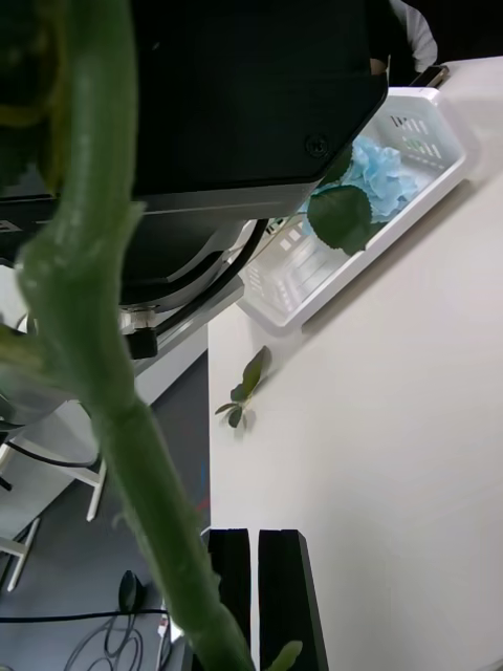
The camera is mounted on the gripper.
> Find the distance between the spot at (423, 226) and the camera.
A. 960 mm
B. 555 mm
B.
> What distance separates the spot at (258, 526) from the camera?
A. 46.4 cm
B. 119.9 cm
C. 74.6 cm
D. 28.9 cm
A.
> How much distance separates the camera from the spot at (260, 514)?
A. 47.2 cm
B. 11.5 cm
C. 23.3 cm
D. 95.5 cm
A.
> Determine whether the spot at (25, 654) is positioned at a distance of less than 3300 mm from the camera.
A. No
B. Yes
B.
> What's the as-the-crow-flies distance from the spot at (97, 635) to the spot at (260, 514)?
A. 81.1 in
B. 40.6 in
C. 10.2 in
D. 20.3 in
A.
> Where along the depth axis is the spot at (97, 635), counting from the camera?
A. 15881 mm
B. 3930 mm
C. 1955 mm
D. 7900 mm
C.
